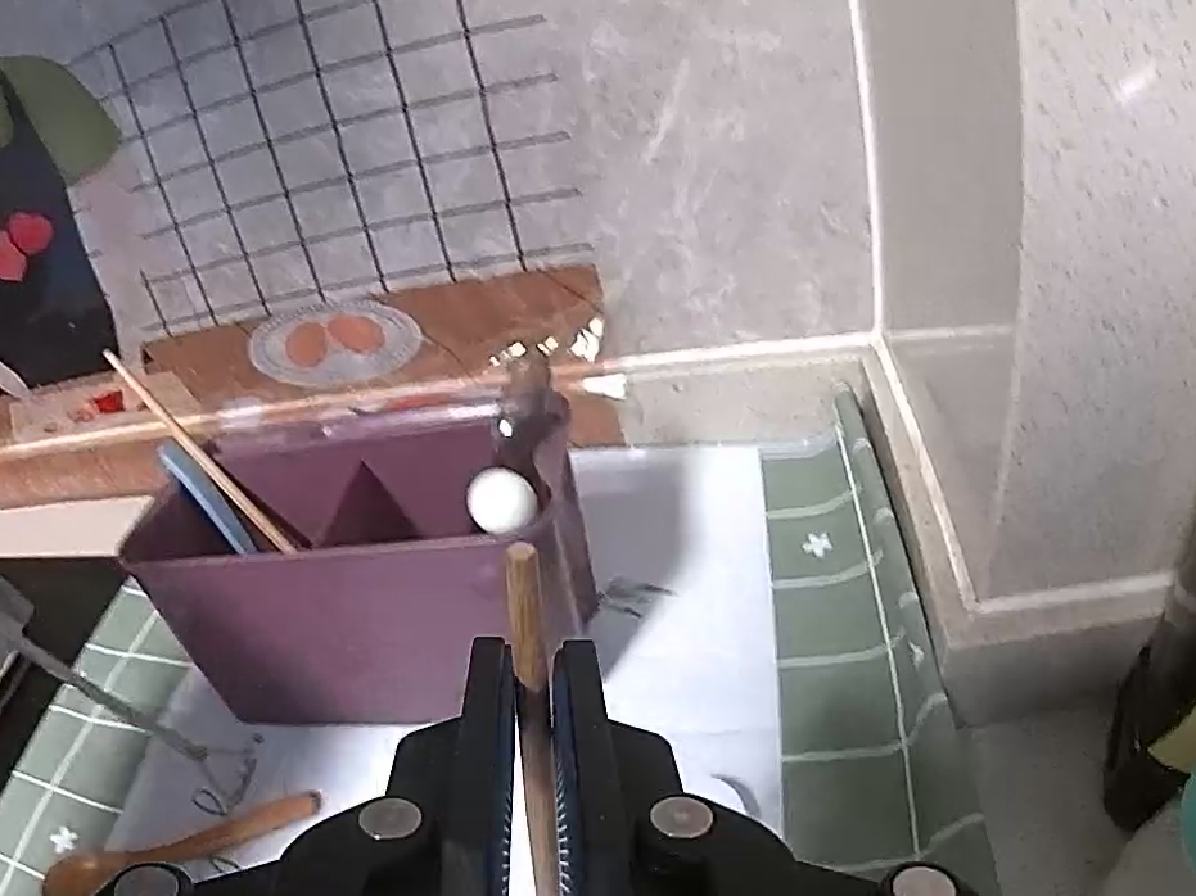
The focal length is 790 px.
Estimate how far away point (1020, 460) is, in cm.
21.0
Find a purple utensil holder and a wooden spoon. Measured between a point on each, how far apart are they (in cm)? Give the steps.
Purple utensil holder: at (360, 628), depth ≈ 29.6 cm
Wooden spoon: at (68, 882), depth ≈ 27.9 cm
Gap in the image plane ≈ 19.5 cm
Depth gap = 29.6 - 27.9 = 1.7 cm
Distance = sqrt(gap in the image plane^2 + depth gap^2) = sqrt(19.5^2 + 1.7^2) = 19.6 cm
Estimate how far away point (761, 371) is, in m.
0.415
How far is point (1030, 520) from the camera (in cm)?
22.2
